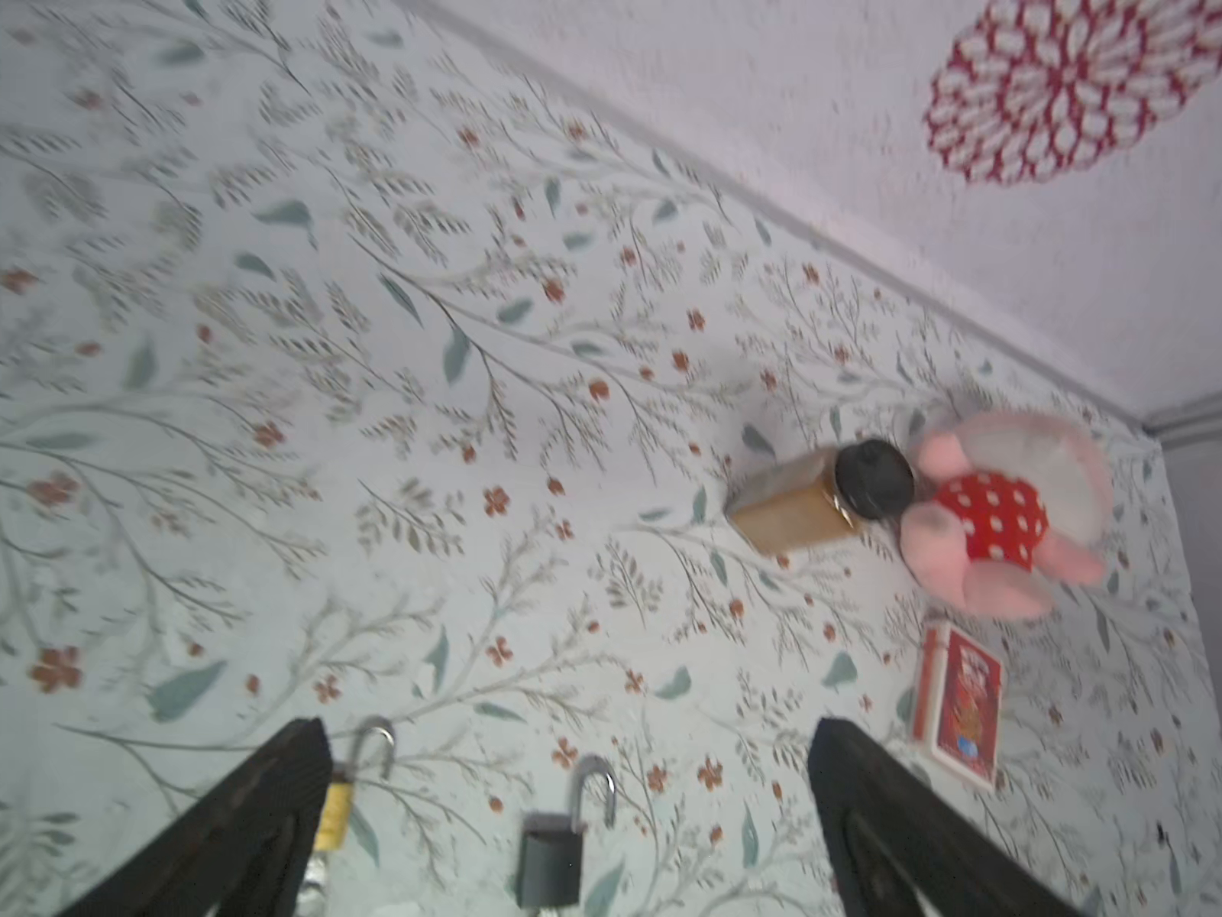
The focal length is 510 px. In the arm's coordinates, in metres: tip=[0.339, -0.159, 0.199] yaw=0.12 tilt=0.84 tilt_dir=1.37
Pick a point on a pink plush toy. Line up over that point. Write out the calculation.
Pink plush toy: pixel (1012, 517)
Spot straight below the gripper: (439, 678)
Gap right in the image ≈ 0.386 m
Gap up in the image ≈ 0.091 m
Image right, in the arm's axes = (cos(yaw), sin(yaw)) = (cos(0.12), sin(0.12)) = (0.993, 0.120)
Image up, in the arm's axes = (-sin(yaw), cos(yaw)) = (-0.120, 0.993)
Move = gap right × image right + gap up × image up = 0.386 × (0.993, 0.120) + 0.091 × (-0.120, 0.993) = (0.372, 0.137) m
New position = tip + move = (0.339, -0.159) + (0.372, 0.137) = (0.711, -0.022) m
Length of the move = √(0.372² + 0.137²) = 0.396 m
Lined up already (within 0.02 m)? 0.396 ≥ 0.02, so no
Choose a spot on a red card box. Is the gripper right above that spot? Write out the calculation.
Red card box: pixel (961, 673)
Spot straight below the gripper: (439, 678)
Gap right in the image ≈ 0.365 m
Gap up in the image ≈ -0.008 m
Image right, in the arm's axes = (cos(yaw), sin(yaw)) = (cos(0.12), sin(0.12)) = (0.993, 0.120)
Image up, in the arm's axes = (-sin(yaw), cos(yaw)) = (-0.120, 0.993)
Move = gap right × image right + gap up × image up = 0.365 × (0.993, 0.120) + (-0.008) × (-0.120, 0.993) = (0.363, 0.036) m
New position = tip + move = (0.339, -0.159) + (0.363, 0.036) = (0.702, -0.123) m
Length of the move = √(0.363² + 0.036²) = 0.365 m
Lined up (within 0.02 m)? 0.365 ≥ 0.02, so no
